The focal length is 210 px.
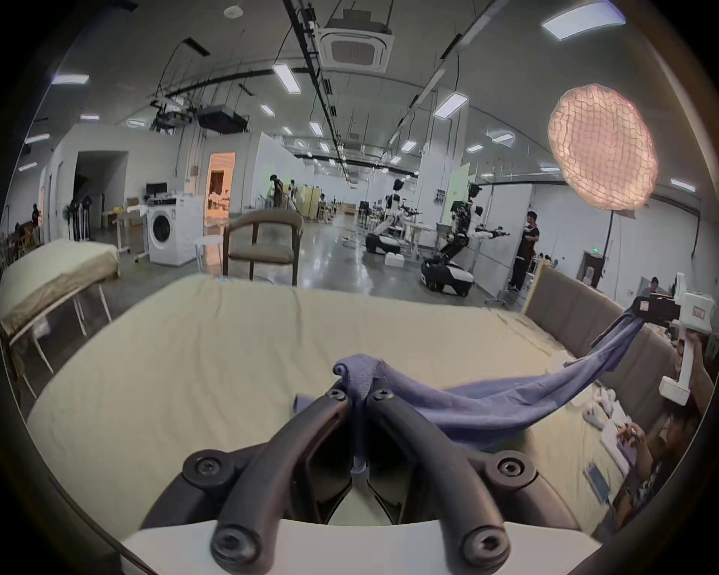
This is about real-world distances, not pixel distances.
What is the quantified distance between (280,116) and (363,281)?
7.697m

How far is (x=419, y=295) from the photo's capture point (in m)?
2.520

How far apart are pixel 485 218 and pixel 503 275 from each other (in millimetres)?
1159

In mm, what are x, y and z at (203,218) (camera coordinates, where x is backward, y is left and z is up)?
(-2273, 2120, 945)

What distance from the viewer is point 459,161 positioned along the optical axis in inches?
201.55

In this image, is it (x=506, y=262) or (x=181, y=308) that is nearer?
(x=181, y=308)

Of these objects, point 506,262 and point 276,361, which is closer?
point 276,361

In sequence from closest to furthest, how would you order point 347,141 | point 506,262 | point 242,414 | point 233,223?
1. point 242,414
2. point 233,223
3. point 506,262
4. point 347,141

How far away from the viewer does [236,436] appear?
28.5 cm

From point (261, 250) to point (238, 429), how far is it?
144.9 cm

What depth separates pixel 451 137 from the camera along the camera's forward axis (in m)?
4.891

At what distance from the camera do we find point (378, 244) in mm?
4030

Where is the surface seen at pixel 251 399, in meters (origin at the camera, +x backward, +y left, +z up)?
(-0.374, 0.230, -0.238)

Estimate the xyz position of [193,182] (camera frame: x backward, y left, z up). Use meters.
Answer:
(-5.273, 5.767, 3.682)

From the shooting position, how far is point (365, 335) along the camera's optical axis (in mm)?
692

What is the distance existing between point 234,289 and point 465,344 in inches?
38.32

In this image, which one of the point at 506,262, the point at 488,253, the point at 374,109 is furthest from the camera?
the point at 374,109

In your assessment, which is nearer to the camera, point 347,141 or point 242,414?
point 242,414

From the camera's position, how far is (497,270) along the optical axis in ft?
9.068

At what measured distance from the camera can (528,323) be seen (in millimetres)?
979

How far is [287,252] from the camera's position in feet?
5.104

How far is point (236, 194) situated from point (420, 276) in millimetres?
6445

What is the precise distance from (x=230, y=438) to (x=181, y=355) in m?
0.292
